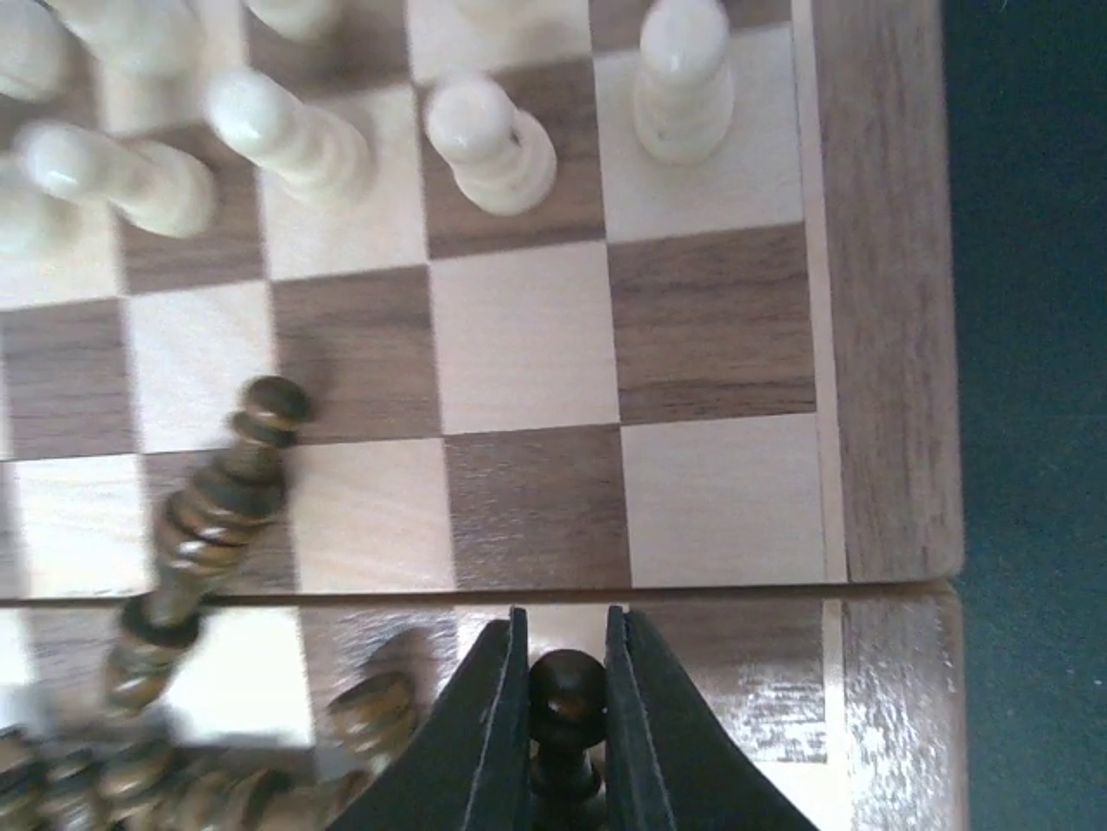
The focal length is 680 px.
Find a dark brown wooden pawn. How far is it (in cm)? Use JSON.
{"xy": [374, 717], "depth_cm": 11.2}
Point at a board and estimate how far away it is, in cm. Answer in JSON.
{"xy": [675, 376], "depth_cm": 10.9}
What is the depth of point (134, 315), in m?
0.127
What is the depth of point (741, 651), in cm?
11.1
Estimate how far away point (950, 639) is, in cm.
10.5
